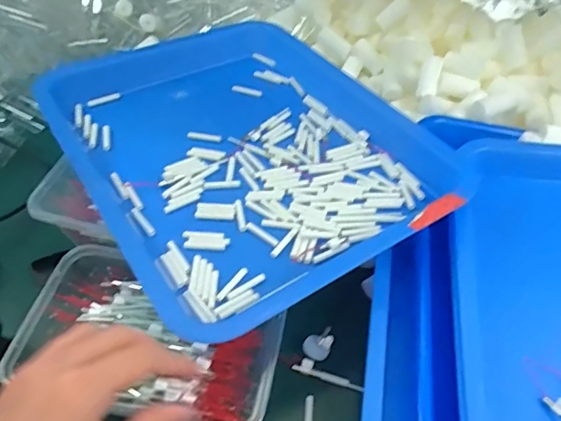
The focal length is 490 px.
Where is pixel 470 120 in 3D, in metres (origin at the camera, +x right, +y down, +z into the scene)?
(0.184, -0.086, 0.478)

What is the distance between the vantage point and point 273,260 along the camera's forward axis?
0.36 meters

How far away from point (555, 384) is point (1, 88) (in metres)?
0.61

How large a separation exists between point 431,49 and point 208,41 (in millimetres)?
238

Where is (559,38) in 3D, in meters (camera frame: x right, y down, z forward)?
(0.283, -0.174, 0.506)

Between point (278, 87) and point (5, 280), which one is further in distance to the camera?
point (278, 87)

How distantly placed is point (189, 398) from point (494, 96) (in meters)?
0.39

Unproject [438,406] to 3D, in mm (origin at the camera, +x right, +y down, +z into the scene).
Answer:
(107, 133, 319)

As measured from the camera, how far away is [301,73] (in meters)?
0.53

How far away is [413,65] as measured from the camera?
51.3 centimetres

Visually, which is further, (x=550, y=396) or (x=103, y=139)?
(x=103, y=139)

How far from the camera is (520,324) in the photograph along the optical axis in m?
0.36

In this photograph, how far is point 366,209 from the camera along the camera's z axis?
39.1cm

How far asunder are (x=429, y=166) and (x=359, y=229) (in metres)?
0.09

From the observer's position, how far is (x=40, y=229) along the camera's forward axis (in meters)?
0.46

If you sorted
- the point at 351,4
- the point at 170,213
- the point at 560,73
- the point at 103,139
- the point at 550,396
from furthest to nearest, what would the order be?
the point at 351,4 → the point at 560,73 → the point at 103,139 → the point at 170,213 → the point at 550,396

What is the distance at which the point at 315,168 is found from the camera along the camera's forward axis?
426mm

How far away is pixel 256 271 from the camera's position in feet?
1.15

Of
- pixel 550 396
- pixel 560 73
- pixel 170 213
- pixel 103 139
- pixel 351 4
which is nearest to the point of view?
pixel 550 396

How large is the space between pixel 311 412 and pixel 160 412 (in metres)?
0.14

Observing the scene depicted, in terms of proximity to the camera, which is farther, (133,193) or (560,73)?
(560,73)

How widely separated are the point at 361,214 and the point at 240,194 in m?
0.10

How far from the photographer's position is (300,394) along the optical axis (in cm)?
36.2
